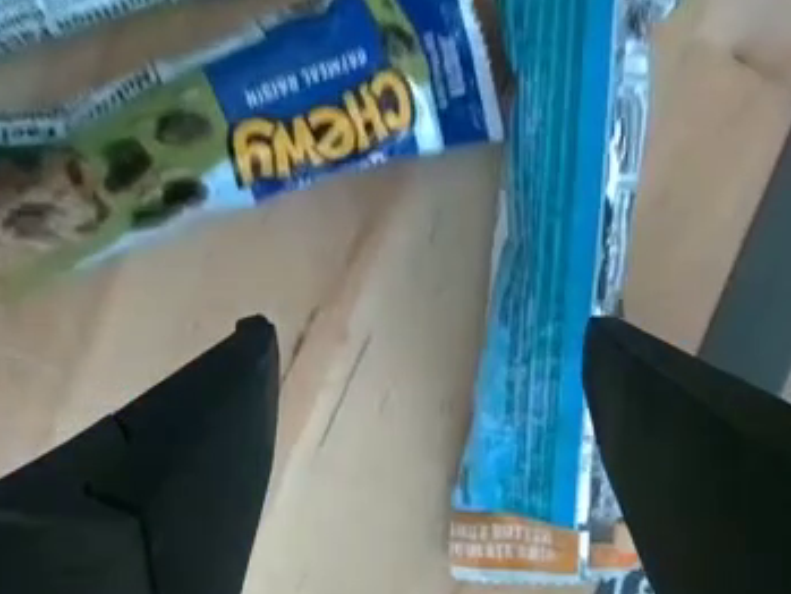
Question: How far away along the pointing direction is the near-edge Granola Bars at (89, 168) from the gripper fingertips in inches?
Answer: 0.6

